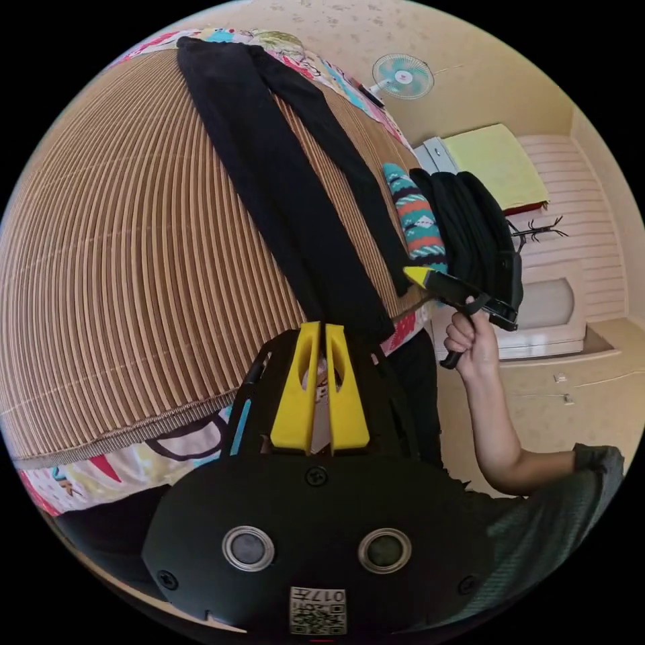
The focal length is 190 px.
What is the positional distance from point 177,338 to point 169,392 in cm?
5.3

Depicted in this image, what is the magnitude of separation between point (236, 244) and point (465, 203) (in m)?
0.70

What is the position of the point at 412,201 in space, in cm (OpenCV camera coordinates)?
(29.4, -43.8, 51.6)

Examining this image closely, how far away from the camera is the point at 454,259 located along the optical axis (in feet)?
1.68

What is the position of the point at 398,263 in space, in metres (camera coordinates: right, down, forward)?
(0.177, -0.161, 0.423)

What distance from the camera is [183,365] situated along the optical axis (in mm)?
152

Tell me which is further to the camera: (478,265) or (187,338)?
(478,265)

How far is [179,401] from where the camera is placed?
0.14 metres

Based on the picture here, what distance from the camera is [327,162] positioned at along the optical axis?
316mm

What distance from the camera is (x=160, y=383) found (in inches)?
5.29

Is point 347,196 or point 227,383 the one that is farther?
point 347,196

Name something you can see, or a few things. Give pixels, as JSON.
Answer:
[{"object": "slatted mat", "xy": [134, 268]}]

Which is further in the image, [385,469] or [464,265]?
[464,265]

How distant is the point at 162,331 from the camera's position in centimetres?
14.1

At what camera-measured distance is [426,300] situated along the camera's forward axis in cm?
61.4

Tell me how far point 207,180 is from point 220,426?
0.29 m

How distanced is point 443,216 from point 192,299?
2.319 feet

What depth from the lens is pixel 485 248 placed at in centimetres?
44.3
